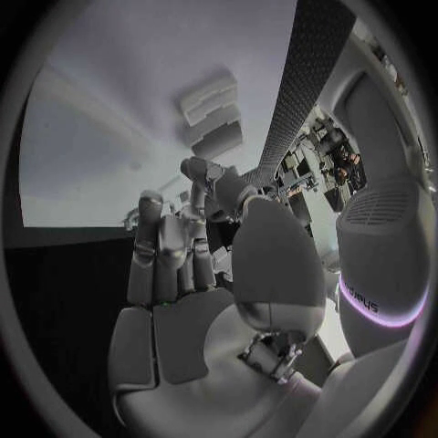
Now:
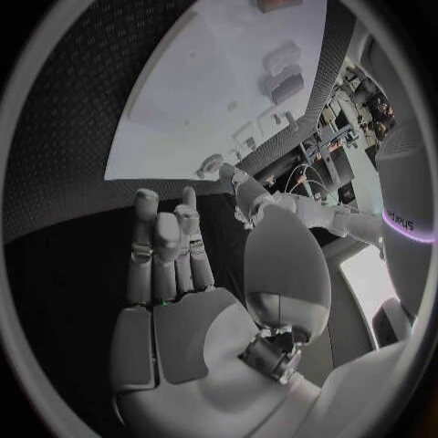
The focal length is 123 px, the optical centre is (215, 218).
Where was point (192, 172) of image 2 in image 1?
[119, 220]
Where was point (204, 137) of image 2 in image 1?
[116, 194]
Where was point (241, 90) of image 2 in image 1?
[147, 145]
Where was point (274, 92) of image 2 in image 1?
[195, 148]
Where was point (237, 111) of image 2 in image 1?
[152, 168]
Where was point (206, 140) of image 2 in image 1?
[121, 197]
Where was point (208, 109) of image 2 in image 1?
[107, 168]
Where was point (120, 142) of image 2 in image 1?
out of view
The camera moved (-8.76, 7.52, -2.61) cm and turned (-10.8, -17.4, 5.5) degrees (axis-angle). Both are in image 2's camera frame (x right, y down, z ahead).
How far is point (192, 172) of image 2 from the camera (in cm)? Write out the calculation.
Same point in image 1: (119, 220)
Lens distortion: too large to triangulate
Estimated depth ≈ 31.7 cm
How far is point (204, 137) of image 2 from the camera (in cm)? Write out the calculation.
Same point in image 1: (116, 194)
Lens distortion: too large to triangulate
Estimated depth ≈ 21.7 cm
